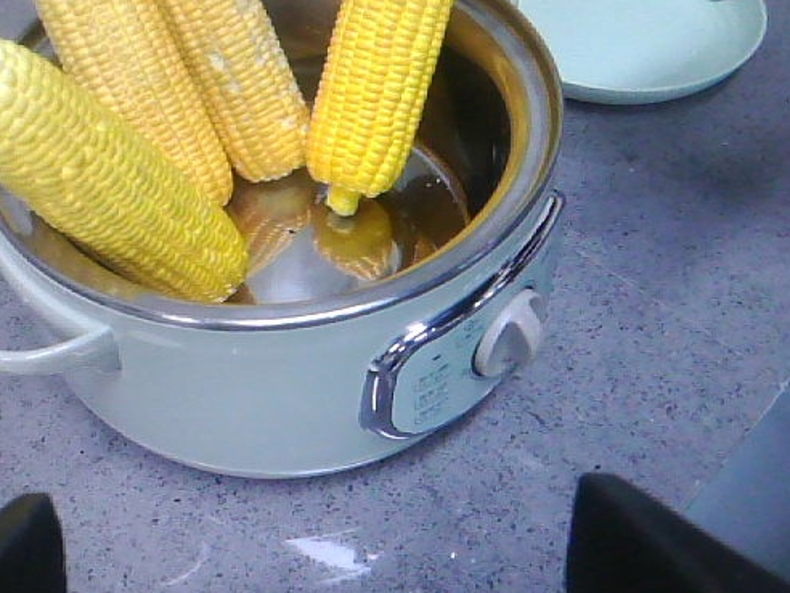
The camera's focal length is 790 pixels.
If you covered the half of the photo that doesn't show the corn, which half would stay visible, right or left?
left

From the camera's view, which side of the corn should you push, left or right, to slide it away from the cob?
right

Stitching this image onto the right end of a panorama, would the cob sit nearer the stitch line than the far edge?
yes

